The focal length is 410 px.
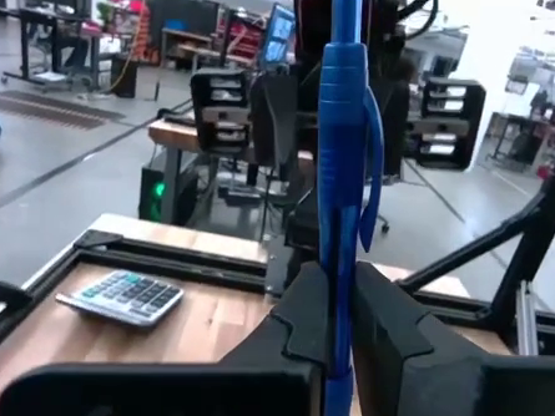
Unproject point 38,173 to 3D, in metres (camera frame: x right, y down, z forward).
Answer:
(-1.826, -0.260, 3.193)

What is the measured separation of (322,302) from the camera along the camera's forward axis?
0.079 meters

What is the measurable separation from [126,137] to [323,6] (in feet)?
15.327

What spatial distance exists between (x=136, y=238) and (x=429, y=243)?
291.8 cm

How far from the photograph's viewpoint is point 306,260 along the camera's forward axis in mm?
658

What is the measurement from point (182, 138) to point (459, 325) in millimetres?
1290

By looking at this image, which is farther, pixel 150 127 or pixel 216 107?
pixel 150 127

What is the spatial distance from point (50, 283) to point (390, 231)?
9.953ft

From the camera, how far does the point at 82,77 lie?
213.28 inches

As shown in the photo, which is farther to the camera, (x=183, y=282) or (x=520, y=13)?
(x=520, y=13)

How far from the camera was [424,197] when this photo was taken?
4346 mm

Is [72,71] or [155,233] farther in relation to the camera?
[72,71]

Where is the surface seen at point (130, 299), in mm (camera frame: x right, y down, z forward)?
(-201, 126, 564)

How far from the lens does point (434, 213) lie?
392.5 centimetres

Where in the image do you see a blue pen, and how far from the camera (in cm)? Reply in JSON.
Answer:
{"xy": [341, 135], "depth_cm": 9.3}

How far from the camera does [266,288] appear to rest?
0.665 m

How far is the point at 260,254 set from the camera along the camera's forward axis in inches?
30.66

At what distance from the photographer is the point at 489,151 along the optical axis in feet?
18.298
